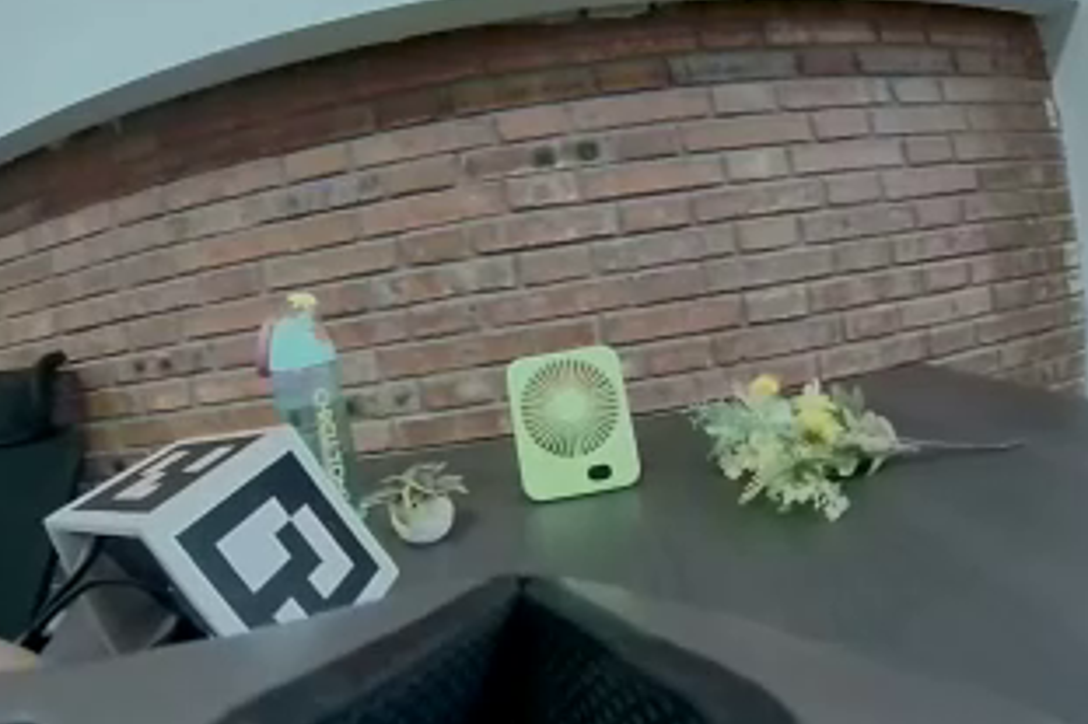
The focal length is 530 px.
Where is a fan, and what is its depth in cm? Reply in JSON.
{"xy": [564, 396], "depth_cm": 60.1}
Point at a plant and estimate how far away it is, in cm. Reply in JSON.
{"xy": [418, 484], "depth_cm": 49.2}
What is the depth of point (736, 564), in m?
0.383
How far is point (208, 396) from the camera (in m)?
0.851
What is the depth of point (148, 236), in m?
0.831
